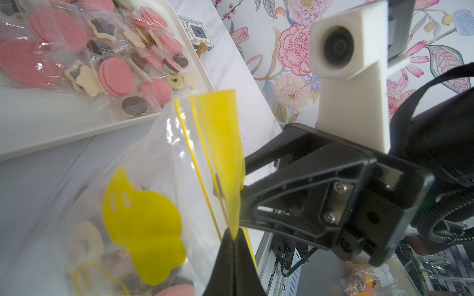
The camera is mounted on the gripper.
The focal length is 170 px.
<question>How much more must the gripper move forward for its fingers to be level with the white tray located at 45,118?
Options: 10.1 cm | 29.5 cm | 14.4 cm | 20.6 cm</question>
<answer>10.1 cm</answer>
<question>Determine whether the white tray located at 45,118 is positioned to the right of the gripper in the frame.
Options: No | Yes</question>
<answer>No</answer>
<question>Determine the vertical component, in the gripper camera image, of the white tray located at 45,118's offset from the gripper's pointing line.
Options: down 3.3 cm | up 3.3 cm</question>
<answer>up 3.3 cm</answer>
